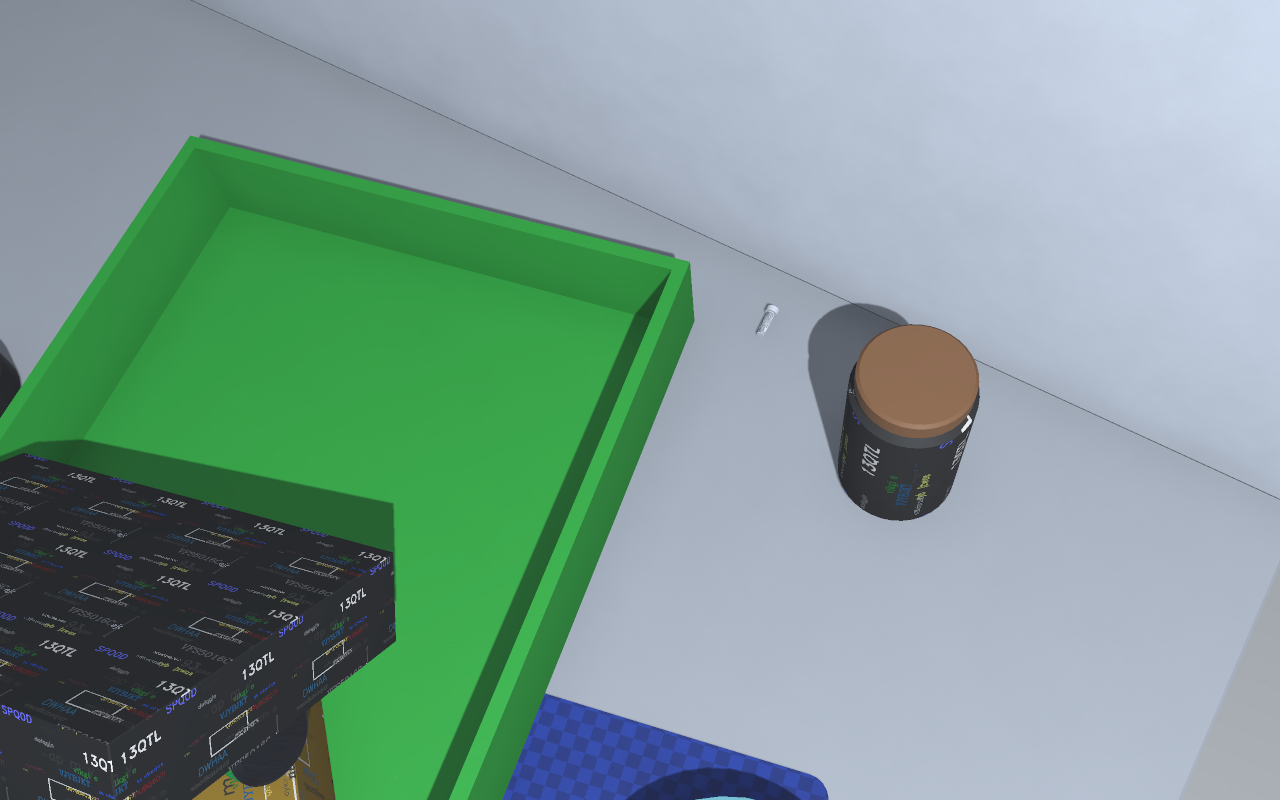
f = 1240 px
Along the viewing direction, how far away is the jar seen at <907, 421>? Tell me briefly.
71.4 centimeters, roughly.
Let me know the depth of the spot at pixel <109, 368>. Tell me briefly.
The spot at pixel <109, 368> sits about 90.9 centimeters away.
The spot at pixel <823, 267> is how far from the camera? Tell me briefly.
The depth is 89.8 centimeters.
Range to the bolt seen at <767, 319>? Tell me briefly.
It's 90.2 centimeters away.
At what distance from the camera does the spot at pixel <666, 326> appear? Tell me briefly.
The camera is 83.4 centimeters from the spot at pixel <666, 326>.
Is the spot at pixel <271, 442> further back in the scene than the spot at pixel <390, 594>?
Yep.
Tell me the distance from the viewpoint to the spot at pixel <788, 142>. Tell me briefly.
80.5 centimeters or so.
